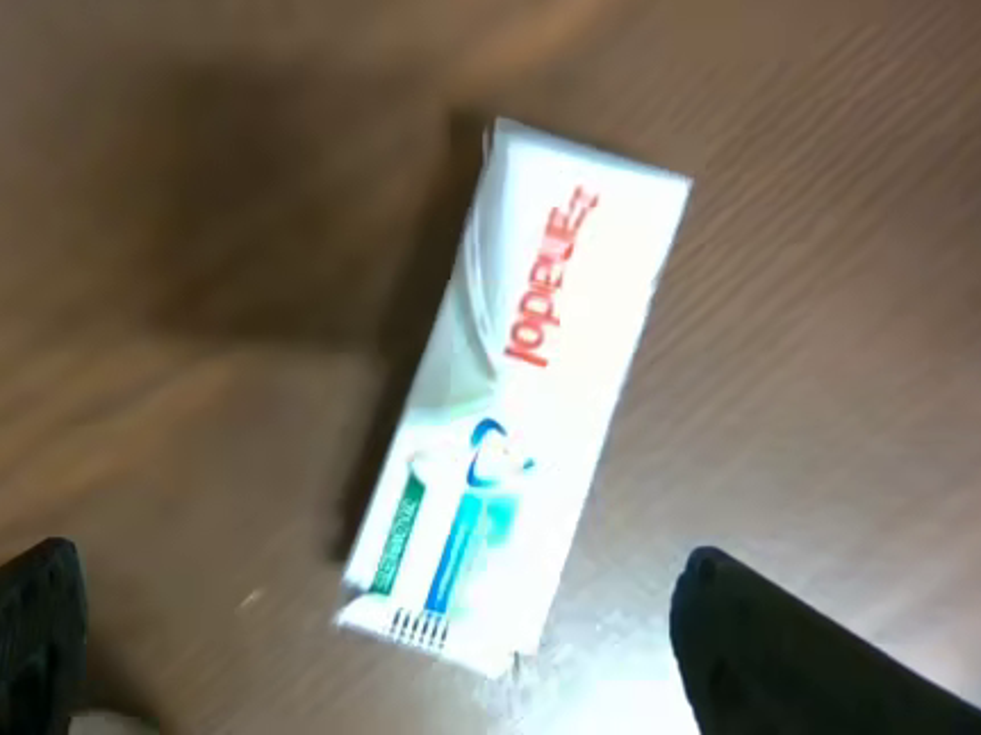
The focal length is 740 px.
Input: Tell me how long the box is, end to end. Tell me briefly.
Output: 12 cm, roughly.
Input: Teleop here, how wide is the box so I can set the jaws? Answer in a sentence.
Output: It measures about 5 cm.
